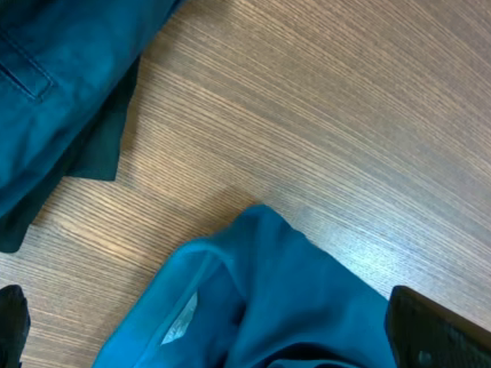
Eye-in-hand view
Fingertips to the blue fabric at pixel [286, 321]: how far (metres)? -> approx. 0.185 m
